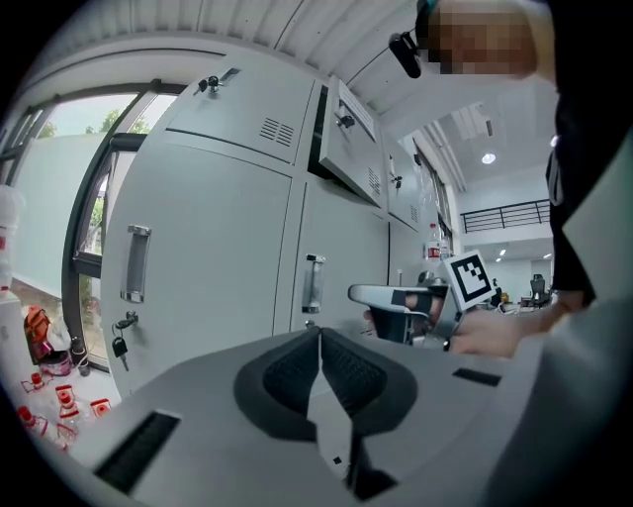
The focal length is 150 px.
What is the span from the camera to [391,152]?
519 mm

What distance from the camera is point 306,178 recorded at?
0.952 ft

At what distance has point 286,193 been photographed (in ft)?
0.870

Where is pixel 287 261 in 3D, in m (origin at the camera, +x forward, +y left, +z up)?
(0.257, 0.053, -0.015)

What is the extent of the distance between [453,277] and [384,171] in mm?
458

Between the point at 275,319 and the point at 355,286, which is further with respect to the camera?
the point at 275,319

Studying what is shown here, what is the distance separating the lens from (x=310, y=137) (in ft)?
1.007

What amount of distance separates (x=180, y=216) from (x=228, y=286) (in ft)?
0.422

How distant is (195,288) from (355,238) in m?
0.329

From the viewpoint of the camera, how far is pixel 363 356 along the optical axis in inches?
2.59

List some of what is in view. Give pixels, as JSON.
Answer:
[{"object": "hanging key", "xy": [119, 342]}]

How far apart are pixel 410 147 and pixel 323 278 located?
2902 mm

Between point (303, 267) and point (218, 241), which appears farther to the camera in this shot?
point (303, 267)

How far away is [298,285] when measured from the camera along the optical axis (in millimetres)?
263

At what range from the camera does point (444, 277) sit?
15.4 centimetres

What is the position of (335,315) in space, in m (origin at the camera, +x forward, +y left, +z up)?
(0.302, -0.038, -0.132)

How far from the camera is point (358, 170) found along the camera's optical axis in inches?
13.28

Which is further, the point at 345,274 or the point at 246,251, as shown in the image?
the point at 345,274
